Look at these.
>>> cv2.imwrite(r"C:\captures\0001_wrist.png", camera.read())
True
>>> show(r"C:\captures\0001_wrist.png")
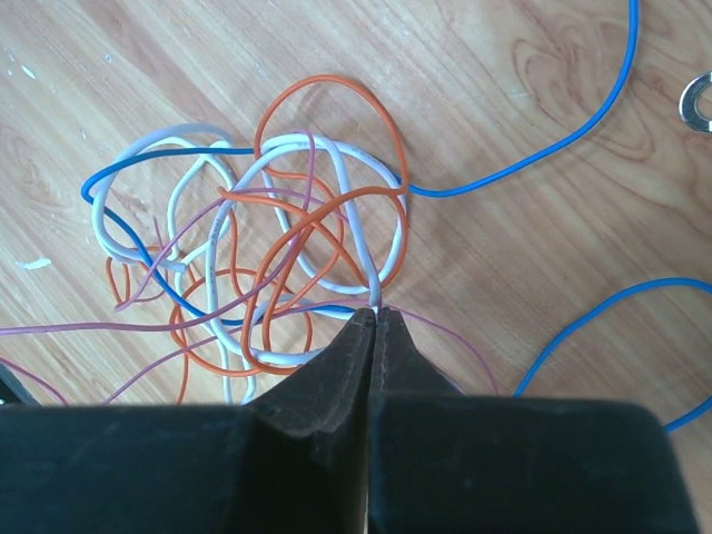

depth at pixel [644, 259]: 13 centimeters
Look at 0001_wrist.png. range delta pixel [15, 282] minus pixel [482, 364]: 13 centimeters
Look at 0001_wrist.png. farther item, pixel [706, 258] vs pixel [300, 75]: Pixel [300, 75]
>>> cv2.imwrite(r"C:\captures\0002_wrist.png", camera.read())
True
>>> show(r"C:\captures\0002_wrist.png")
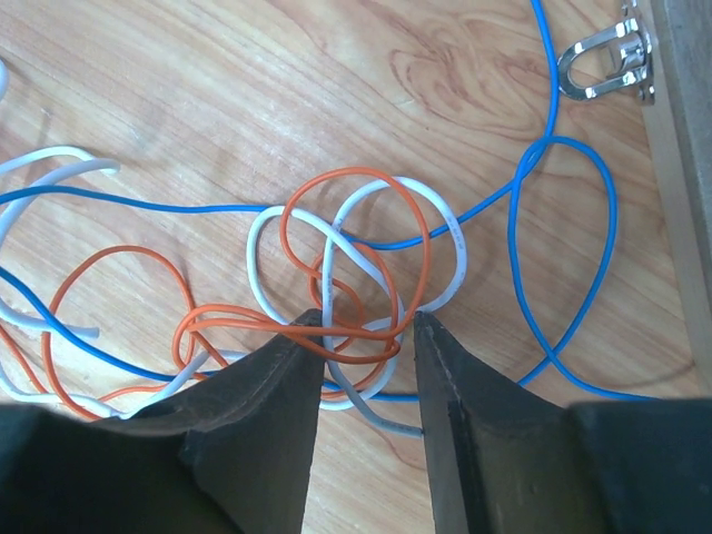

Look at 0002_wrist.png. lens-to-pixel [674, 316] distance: 13 centimeters
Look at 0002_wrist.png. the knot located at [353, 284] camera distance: 15 centimeters
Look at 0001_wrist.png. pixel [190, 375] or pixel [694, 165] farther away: Pixel [190, 375]
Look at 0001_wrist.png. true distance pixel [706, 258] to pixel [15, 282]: 34 centimeters
